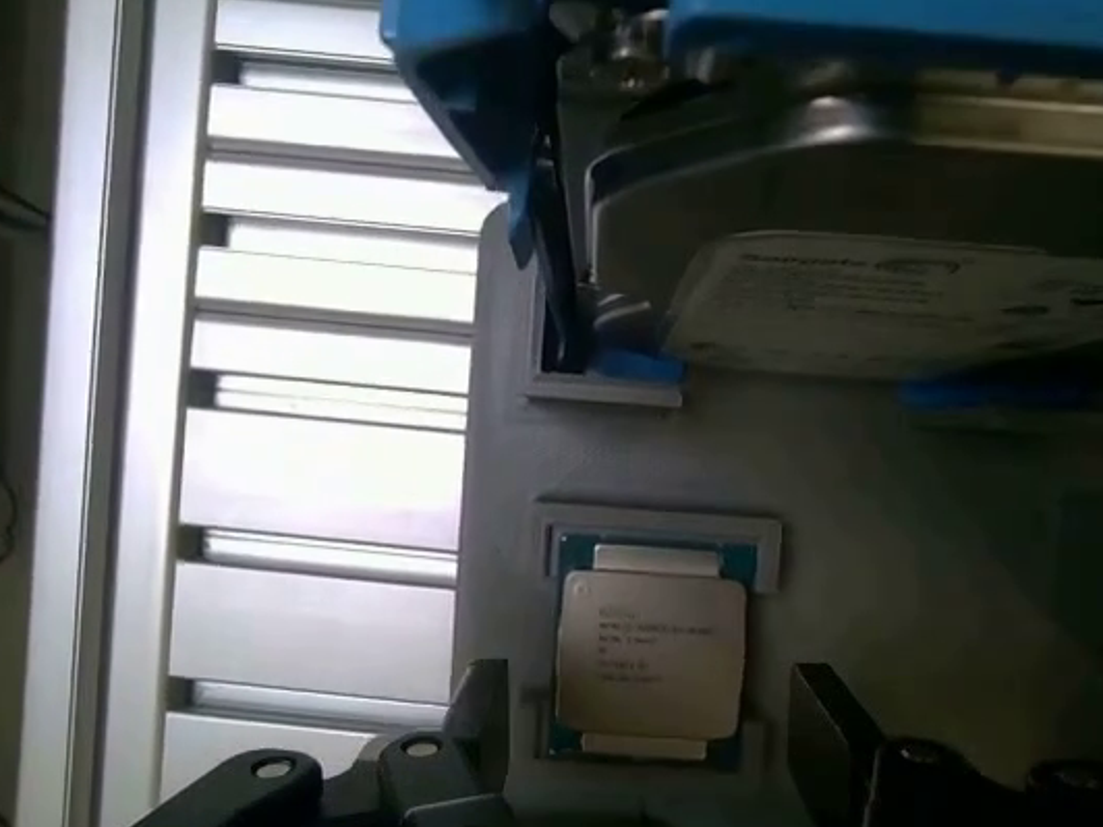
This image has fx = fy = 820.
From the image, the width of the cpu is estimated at 4.3 cm.
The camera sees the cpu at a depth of 18.6 cm.
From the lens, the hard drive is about 9.9 cm away.
